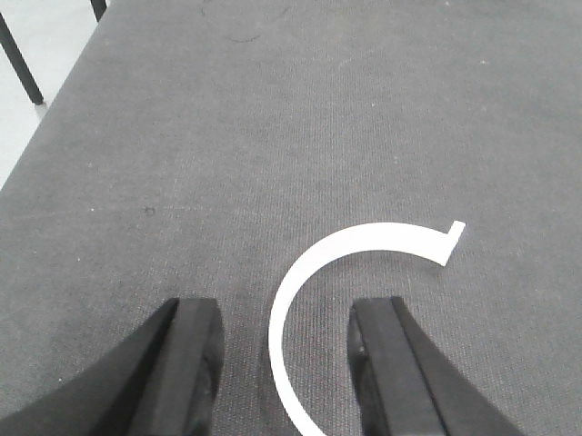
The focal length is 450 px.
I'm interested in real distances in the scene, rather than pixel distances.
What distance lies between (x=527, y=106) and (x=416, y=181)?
0.521ft

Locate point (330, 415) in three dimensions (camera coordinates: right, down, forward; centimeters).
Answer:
(3.0, 13.0, 26.7)

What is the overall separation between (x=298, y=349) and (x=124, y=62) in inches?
13.87

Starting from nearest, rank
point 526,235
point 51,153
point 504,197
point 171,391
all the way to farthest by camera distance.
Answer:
1. point 171,391
2. point 526,235
3. point 504,197
4. point 51,153

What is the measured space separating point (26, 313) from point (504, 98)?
45.3cm

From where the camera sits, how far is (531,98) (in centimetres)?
44.9

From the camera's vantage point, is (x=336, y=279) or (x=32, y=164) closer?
(x=336, y=279)

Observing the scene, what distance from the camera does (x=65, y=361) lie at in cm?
28.6

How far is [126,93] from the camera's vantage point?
447 mm

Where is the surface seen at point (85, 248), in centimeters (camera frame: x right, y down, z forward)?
(-14.5, 3.9, 33.7)

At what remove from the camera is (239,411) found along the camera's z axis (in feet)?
0.880

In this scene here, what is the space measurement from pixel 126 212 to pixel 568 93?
0.439 m

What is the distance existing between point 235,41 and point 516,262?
0.357 m

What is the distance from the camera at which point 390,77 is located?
1.526 feet

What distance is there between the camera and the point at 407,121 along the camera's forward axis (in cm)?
42.5

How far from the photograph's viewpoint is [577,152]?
15.95 inches

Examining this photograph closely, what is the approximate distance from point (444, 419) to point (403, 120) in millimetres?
385

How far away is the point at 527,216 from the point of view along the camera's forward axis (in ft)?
1.181

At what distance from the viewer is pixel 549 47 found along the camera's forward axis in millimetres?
502

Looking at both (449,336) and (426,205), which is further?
(426,205)

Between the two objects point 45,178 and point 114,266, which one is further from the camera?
point 45,178

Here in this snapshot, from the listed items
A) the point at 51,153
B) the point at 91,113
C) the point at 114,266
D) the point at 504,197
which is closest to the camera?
the point at 114,266

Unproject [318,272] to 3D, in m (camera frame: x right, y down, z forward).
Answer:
(0.028, 0.055, 0.326)
